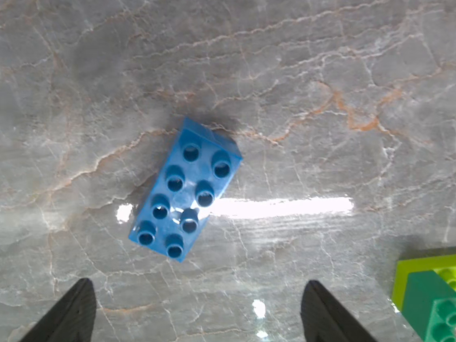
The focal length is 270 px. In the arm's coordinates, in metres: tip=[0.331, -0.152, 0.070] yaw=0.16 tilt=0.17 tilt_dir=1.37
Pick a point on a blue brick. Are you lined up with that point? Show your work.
Blue brick: pixel (185, 190)
Going straight down, the gripper lands at: (190, 228)
Gap right in the picture: about -0.001 m
Gap up in the picture: about 0.017 m
Picture right, in the arm's axes = (cos(yaw), sin(yaw)) = (cos(0.16), sin(0.16)) = (0.987, 0.159)
Picture up, in the arm's axes = (-sin(yaw), cos(yaw)) = (-0.159, 0.987)
Move = gap right * picture right + gap up * picture up = -0.001 * (0.987, 0.159) + 0.017 * (-0.159, 0.987) = (-0.004, 0.017) m
Goal = tip + move = (0.331, -0.152) + (-0.004, 0.017) = (0.327, -0.135) m
Distance to move = sqrt((-0.004)^2 + 0.017^2) = 0.017 m
Lined up (within 0.02 m)? 0.017 < 0.02, so yes
